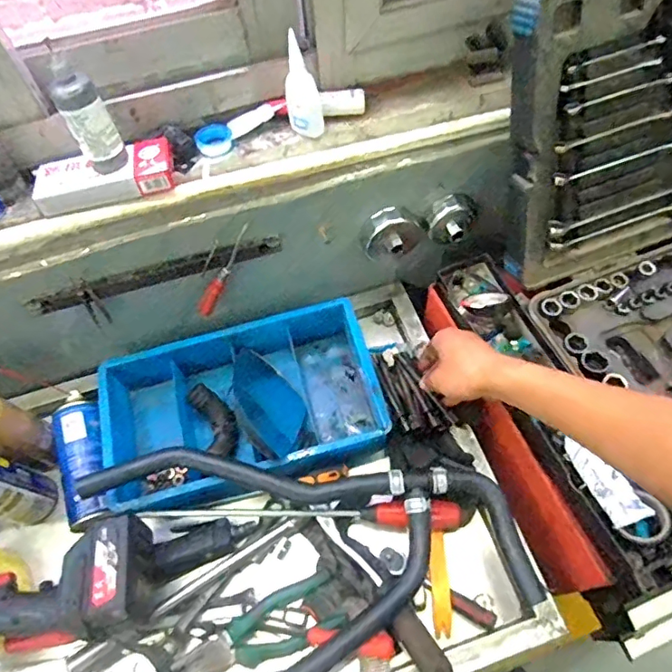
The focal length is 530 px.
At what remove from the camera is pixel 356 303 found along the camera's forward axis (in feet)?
2.66

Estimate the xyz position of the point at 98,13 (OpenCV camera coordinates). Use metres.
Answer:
(-0.604, -0.821, 1.346)

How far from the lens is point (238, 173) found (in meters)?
0.58

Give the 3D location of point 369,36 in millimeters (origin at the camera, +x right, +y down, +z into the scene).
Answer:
(36, -330, 583)

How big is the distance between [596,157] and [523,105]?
134 mm

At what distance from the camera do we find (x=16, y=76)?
0.52 meters

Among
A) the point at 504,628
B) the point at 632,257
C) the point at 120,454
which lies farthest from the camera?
the point at 632,257

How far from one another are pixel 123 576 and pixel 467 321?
495 millimetres

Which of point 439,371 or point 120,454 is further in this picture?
point 120,454

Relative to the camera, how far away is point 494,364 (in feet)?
1.82

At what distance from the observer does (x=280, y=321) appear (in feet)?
2.40

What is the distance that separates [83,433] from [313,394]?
0.31m

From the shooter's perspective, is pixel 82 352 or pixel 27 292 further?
pixel 82 352

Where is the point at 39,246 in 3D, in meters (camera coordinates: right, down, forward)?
(-0.323, -0.097, 0.577)

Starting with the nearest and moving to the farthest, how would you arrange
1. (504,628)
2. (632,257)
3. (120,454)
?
(504,628) < (120,454) < (632,257)

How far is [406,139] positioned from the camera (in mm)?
604

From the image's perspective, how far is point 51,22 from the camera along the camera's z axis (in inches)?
52.94

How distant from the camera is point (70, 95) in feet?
1.60

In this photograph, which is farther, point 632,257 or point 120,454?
point 632,257

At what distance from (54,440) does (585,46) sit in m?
0.77

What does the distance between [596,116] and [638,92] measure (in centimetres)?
5.3

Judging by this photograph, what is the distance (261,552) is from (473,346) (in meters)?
0.36

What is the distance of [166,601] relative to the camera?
611mm
